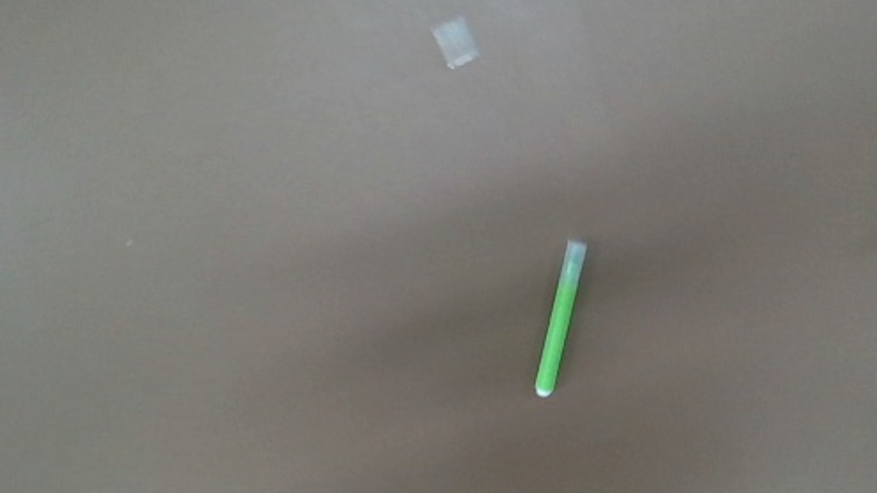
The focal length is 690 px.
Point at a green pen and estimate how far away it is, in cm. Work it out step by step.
Location: (575, 253)
Opposite edges: (542, 396), (578, 241)
Span in the image = √((578 - 542)² + (396 - 241)²) = 159 px
Actual span ≈ 13.2 cm
Distance from the camera = focal length · actual span / span in the image = 690 · 13.2 / 159 = 57.3 cm
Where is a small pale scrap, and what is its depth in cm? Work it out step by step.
Location: (453, 36)
Opposite edges: (446, 21), (465, 63)
Span in the image = √((465 - 446)² + (63 - 21)²) = 46 px
Actual span ≈ 3.2 cm
Distance from the camera = focal length · actual span / span in the image = 690 · 3.2 / 46 = 48.0 cm
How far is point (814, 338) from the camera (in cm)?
56.1
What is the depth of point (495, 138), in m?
0.52
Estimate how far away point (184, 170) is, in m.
0.53
